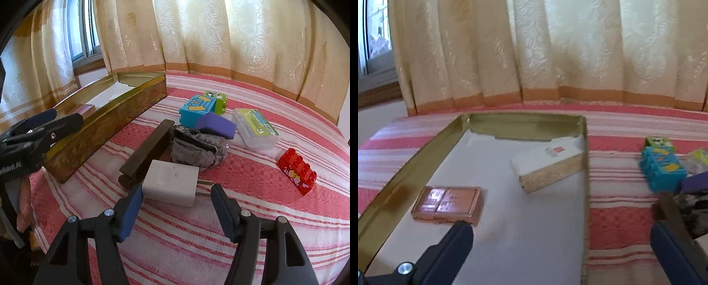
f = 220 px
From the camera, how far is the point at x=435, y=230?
About 18.4 centimeters.
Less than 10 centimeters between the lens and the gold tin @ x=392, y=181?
No.
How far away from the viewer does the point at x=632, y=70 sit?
About 46.5 centimeters.
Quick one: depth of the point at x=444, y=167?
About 27.8 centimeters.
